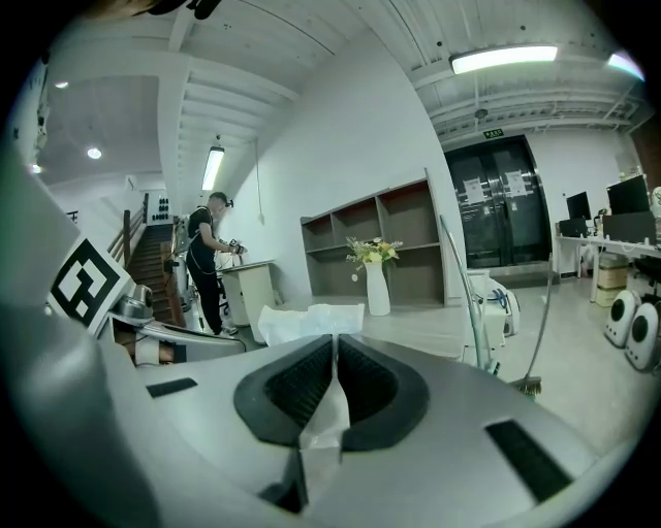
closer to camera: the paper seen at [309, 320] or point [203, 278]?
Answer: the paper seen at [309, 320]
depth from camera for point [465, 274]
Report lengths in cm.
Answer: 54.6 centimetres
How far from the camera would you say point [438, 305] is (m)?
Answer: 0.597 metres
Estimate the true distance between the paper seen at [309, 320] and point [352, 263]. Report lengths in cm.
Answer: 92.2 centimetres
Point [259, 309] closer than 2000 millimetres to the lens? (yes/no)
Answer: yes
